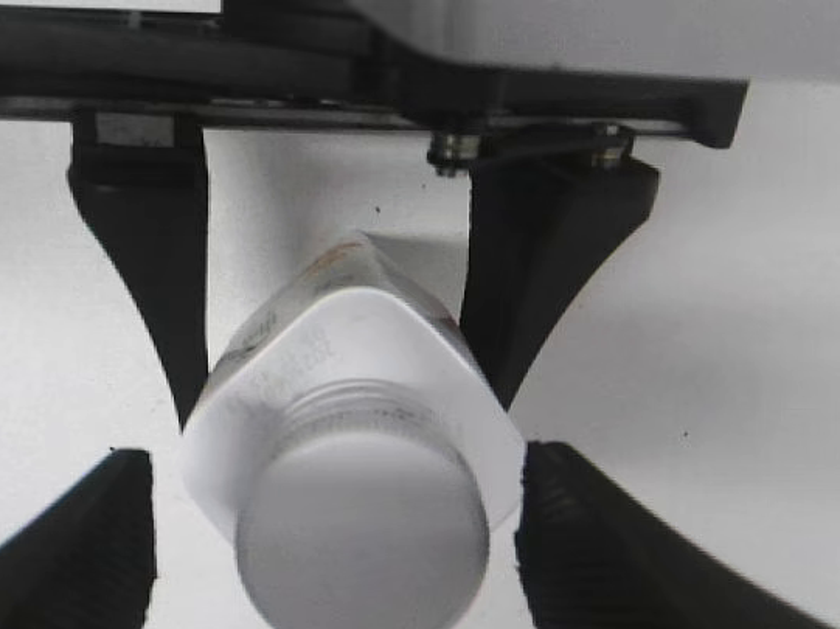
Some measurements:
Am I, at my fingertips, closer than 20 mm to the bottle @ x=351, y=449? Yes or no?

Yes.

